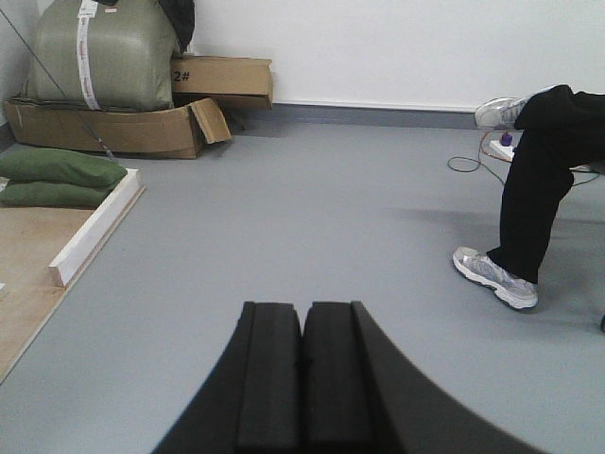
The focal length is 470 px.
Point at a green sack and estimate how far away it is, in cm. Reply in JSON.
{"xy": [30, 165], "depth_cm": 180.8}
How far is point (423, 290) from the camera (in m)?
1.511
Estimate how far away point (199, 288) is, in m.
1.499
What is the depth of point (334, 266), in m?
1.609
